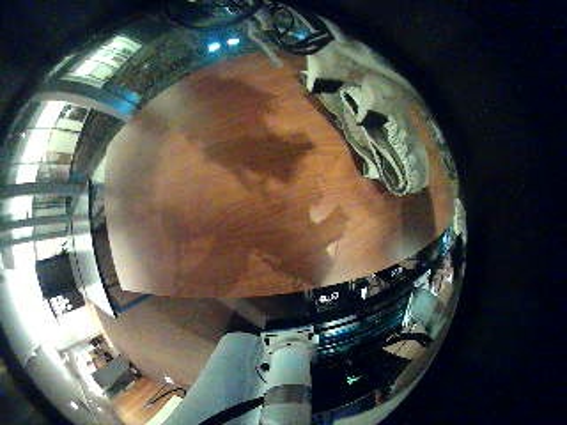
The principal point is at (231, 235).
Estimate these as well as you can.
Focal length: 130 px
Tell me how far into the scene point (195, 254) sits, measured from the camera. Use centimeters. Roughly 25.2cm.
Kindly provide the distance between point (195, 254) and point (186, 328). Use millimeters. approx 1506mm
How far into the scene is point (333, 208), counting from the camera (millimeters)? Estimated at 167mm.
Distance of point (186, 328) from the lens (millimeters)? The camera is 1271mm from point (186, 328).
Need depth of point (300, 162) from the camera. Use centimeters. It's about 17.5cm away.
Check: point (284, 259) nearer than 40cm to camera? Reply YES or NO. YES
